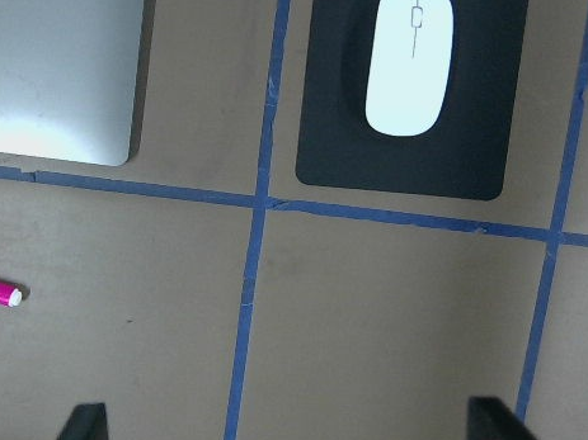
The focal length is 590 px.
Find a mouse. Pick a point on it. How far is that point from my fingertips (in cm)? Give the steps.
Where the fingertips would meet: at (283, 414), depth: about 16.0 cm
Mouse: at (408, 75), depth: about 43.5 cm
Ahead = object depth - fingertip depth = 43.5 - 16.0 = 27.5 cm
Right of the fingertips: about 11.2 cm
Down from the fingertips: about -15.1 cm
Straight-line distance = sqrt(ahead^2 + right^2 + down^2) = sqrt(27.5^2 + 11.2^2 + (-15.1)^2) = 33.3 cm
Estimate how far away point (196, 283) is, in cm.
47.7
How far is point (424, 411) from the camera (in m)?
0.492
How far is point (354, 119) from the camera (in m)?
0.461
